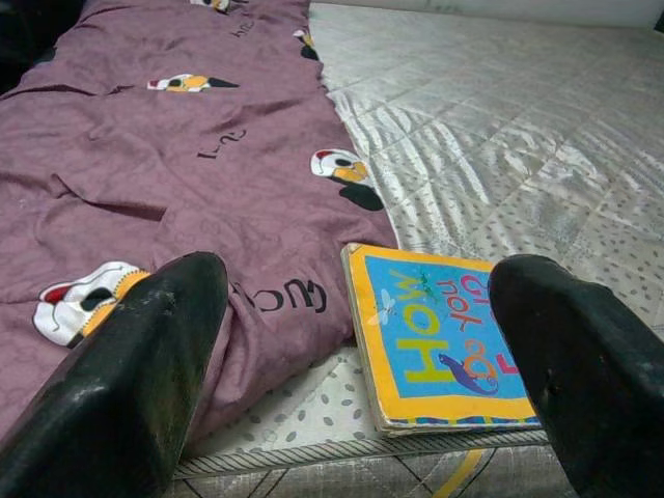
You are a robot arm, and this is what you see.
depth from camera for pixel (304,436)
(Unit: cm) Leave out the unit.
27.7
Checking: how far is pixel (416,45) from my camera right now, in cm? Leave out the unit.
101.8
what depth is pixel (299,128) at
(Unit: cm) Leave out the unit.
56.4
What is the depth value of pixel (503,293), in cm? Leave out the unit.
9.4
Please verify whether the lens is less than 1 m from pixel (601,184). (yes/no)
Yes
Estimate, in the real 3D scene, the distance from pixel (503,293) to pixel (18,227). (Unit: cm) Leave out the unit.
42.4
